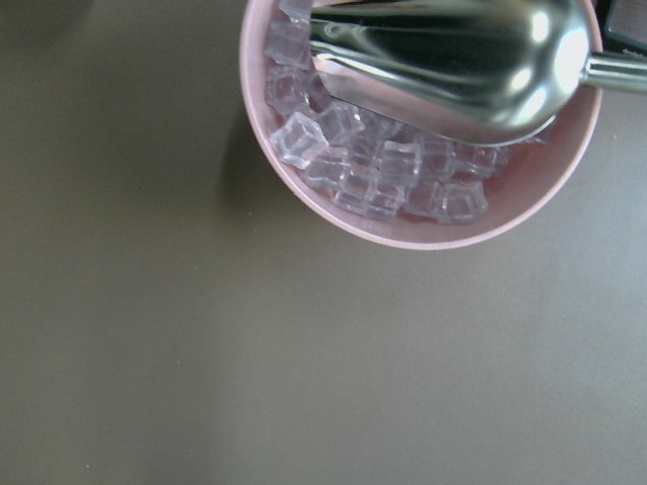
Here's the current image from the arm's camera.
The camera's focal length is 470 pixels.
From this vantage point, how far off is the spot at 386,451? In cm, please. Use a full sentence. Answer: The camera sees the spot at 386,451 at a depth of 35.1 centimetres.
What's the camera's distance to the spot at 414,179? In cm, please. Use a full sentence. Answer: The spot at 414,179 is at a depth of 29.2 centimetres.
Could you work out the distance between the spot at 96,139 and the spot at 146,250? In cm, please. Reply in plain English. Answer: Straight-line distance, the spot at 96,139 to the spot at 146,250: 8.3 centimetres.
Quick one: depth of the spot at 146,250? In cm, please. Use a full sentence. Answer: In camera coordinates, the spot at 146,250 has a depth of 32.8 centimetres.
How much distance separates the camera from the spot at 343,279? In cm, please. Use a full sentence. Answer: The distance from the camera to the spot at 343,279 is 34.4 centimetres.
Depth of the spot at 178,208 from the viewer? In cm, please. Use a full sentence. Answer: Along the camera's viewing axis, the spot at 178,208 is 33.0 centimetres out.
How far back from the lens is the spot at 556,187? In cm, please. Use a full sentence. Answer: Seen from the camera, the spot at 556,187 lies at a depth of 25.8 centimetres.
